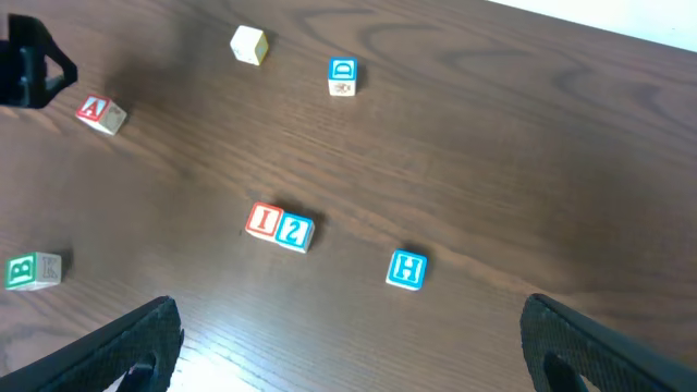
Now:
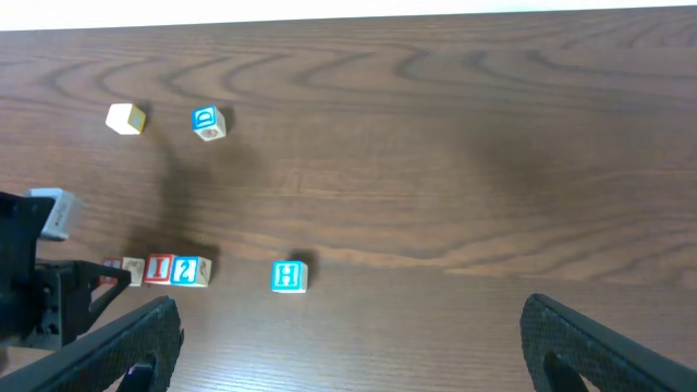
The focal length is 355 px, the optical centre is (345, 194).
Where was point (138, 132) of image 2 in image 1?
[258, 63]
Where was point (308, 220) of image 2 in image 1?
[430, 213]
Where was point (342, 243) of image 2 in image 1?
[463, 248]
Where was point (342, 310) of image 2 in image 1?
[450, 320]
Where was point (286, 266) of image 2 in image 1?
[410, 258]
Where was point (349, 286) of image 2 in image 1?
[462, 297]
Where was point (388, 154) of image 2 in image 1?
[530, 167]
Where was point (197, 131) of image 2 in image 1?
[331, 82]
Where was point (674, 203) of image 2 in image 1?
out of view
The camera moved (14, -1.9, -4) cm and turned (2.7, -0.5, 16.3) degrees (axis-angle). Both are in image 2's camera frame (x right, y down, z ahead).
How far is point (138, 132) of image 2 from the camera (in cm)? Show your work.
Same point in image 1: (258, 63)
Lens distortion: small
With the camera's turn undone = (258, 63) rotated by (-2.7, 0.5, -16.3) degrees = (232, 110)
Parallax in x = 232 - 138 = 94 px
Pixels from centre = 232 - 345 = -113 px
Depth = (focal length * move right - pixels from centre * move ahead) / parallax = (355 * 14 - (-113) * (-4)) / 94 = (4970 - 452) / 94 = 4518 / 94 = 48.1 cm
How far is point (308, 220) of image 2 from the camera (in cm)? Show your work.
Same point in image 1: (430, 213)
Lens distortion: small
With the camera's turn undone = (430, 213) rotated by (-2.7, 0.5, -16.3) degrees = (438, 204)
Parallax in x = 438 - 308 = 130 px
Pixels from centre = 438 - 345 = 93 px
Depth = (focal length * move right - pixels from centre * move ahead) / parallax = (355 * 14 - 93 * (-4)) / 130 = (4970 - (-372)) / 130 = 5342 / 130 = 41.1 cm
